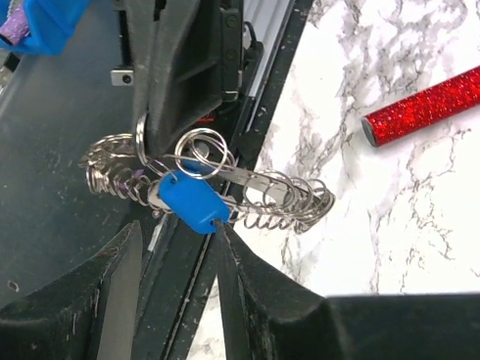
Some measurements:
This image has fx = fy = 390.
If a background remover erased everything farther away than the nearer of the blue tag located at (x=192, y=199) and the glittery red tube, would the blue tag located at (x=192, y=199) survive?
yes
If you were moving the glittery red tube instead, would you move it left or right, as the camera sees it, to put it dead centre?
left
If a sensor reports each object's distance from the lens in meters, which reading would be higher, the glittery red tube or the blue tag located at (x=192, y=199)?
the glittery red tube
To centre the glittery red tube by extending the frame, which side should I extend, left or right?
right
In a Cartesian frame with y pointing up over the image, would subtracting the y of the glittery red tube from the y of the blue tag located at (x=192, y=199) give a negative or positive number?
negative
